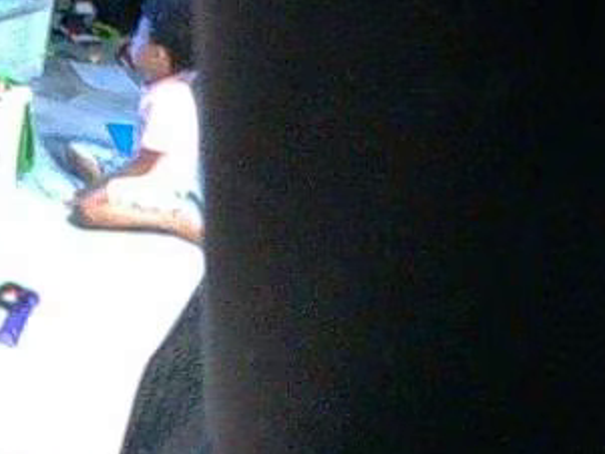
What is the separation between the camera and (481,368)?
5.8cm

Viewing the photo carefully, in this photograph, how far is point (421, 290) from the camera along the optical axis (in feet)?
0.19

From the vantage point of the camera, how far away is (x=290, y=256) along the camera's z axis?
0.198ft

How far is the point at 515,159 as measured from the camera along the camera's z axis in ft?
0.17

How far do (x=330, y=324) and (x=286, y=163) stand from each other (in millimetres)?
12

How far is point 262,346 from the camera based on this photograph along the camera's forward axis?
0.208 ft

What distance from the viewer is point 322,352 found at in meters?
0.06

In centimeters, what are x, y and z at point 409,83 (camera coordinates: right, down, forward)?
(0.7, -0.9, 5.2)

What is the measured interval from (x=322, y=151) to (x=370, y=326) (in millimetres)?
13

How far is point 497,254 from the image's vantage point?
0.06 meters

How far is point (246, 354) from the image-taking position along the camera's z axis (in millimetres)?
64

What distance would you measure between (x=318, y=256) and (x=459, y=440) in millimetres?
17

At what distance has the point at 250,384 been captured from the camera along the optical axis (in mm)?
65

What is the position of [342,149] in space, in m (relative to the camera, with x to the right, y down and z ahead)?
(0.003, -0.005, 0.056)

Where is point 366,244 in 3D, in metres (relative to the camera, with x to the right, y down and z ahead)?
(0.004, 0.001, 0.058)
